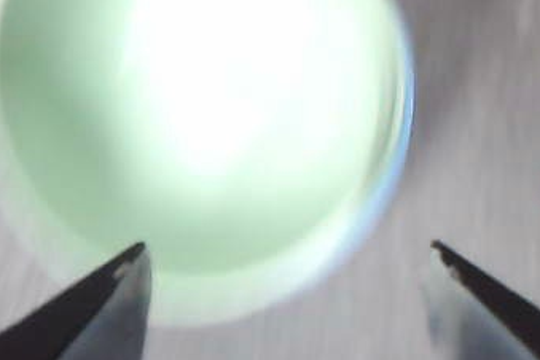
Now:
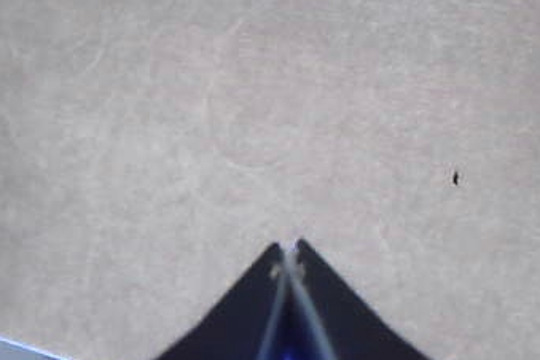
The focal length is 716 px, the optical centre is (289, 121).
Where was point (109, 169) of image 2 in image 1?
out of view
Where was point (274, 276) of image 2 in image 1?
on the gripper
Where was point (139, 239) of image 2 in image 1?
out of view
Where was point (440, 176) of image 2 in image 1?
out of view
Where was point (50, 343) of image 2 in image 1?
out of view
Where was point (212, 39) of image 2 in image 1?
out of view
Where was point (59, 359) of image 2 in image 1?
out of view
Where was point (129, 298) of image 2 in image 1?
out of view
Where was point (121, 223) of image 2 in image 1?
out of view
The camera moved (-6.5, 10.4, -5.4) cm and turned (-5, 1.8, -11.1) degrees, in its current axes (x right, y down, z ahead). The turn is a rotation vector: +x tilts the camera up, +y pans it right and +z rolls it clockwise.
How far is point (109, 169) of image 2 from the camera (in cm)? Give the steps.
Match in image 1: out of view, so can't triangulate
Depth by eye ≈ 36.6 cm
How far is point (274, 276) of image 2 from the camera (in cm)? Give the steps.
Match in image 1: it moves with the camera, so can't triangulate
Depth by eye ≈ 11.3 cm
